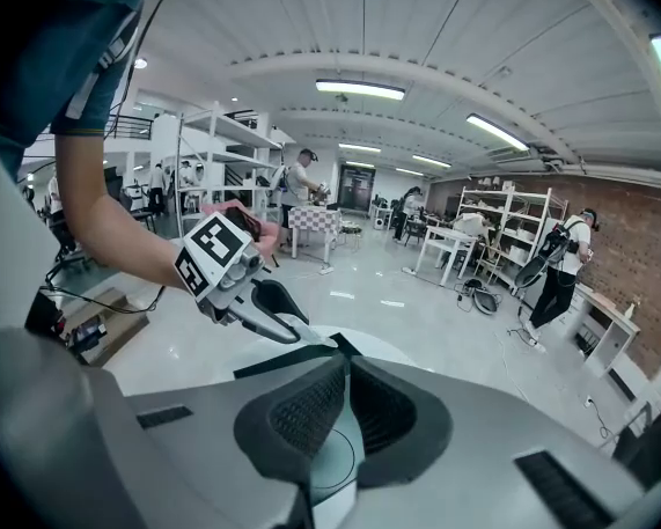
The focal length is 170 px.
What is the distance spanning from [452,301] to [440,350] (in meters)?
1.106

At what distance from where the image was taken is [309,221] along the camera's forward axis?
277.0 centimetres

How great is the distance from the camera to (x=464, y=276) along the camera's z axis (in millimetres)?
3062

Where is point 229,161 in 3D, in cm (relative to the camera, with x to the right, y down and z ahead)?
(-176.0, -176.3, 255.6)

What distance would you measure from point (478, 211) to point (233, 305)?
637.1 cm

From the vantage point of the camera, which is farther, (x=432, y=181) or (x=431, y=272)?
(x=432, y=181)

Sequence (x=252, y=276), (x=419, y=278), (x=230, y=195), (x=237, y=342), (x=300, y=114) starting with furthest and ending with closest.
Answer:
(x=230, y=195) > (x=300, y=114) > (x=419, y=278) > (x=237, y=342) > (x=252, y=276)

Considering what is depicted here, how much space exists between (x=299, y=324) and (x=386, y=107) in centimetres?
453.3

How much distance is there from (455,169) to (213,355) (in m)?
7.587

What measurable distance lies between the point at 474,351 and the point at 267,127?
558.4cm

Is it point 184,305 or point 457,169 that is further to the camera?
point 457,169

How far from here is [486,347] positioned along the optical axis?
1.336 metres

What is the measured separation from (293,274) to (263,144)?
2870mm

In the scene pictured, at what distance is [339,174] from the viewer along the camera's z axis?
18.244 ft

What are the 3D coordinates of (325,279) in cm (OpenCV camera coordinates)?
(-6.8, 21.6, 248.3)

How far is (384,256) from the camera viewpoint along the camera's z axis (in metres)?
3.582

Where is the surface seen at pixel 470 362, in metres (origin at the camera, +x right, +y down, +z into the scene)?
(1.289, 0.928, 1.197)

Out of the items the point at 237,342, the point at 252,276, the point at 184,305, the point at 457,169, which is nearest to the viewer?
the point at 252,276

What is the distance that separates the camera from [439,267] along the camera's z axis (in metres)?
3.272

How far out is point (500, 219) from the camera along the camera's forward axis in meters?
3.247

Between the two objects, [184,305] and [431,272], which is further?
[431,272]

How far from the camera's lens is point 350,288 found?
2.301 meters

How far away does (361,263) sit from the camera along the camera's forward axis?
3144 millimetres
